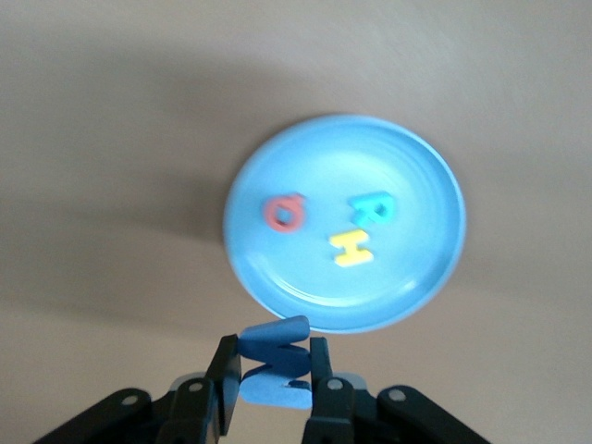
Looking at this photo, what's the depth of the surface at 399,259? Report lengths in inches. 12.8 inches.
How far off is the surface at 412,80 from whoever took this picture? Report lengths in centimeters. 27.4 centimeters.
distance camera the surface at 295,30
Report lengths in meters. 0.260 meters.
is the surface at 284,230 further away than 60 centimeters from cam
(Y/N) N.
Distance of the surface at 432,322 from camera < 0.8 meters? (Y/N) Y.
